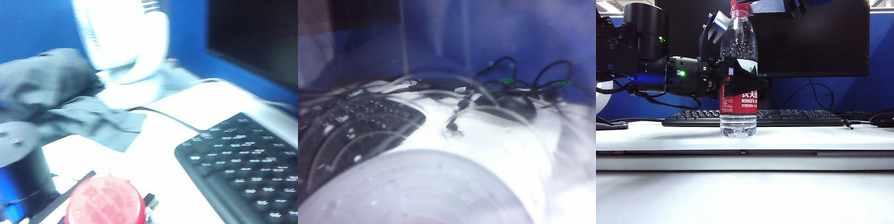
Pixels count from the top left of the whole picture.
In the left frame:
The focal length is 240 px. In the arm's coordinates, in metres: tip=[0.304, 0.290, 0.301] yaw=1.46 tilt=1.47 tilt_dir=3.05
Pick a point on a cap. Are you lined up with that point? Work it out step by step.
Cap: at (105, 210)
Going straight down, the gripper lands at: (105, 219)
Offset right in the image ≈ 0.001 m
Offset up in the image ≈ 0.003 m
Image right, in the arm's axes = (cos(yaw), sin(yaw)) = (cos(1.46), sin(1.46)) = (0.111, 0.994)
Image up, in the arm's axes = (-sin(yaw), cos(yaw)) = (-0.994, 0.111)
Move = offset right × image right + offset up × image up = 0.001 × (0.111, 0.994) + 0.003 × (-0.994, 0.111) = (-0.003, 0.001) m
New position = tip + move = (0.304, 0.290) + (-0.003, 0.001) = (0.301, 0.291) m
Distance to move = √((-0.003)² + 0.001²) = 0.003 m
Lined up (within 0.02 m)? 0.003 < 0.02, so yes
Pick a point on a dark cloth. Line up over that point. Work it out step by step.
Dark cloth: at (44, 92)
Going straight down, the gripper lands at: (105, 219)
Offset right in the image ≈ -0.185 m
Offset up in the image ≈ 0.370 m
Image right, in the arm's axes = (cos(yaw), sin(yaw)) = (cos(1.46), sin(1.46)) = (0.111, 0.994)
Image up, in the arm's axes = (-sin(yaw), cos(yaw)) = (-0.994, 0.111)
Move = offset right × image right + offset up × image up = -0.185 × (0.111, 0.994) + 0.370 × (-0.994, 0.111) = (-0.388, -0.143) m
New position = tip + move = (0.304, 0.290) + (-0.388, -0.143) = (-0.084, 0.147) m
Distance to move = √((-0.388)² + (-0.143)²) = 0.414 m
Lined up before moving (within 0.02 m)? 0.414 ≥ 0.02, so no
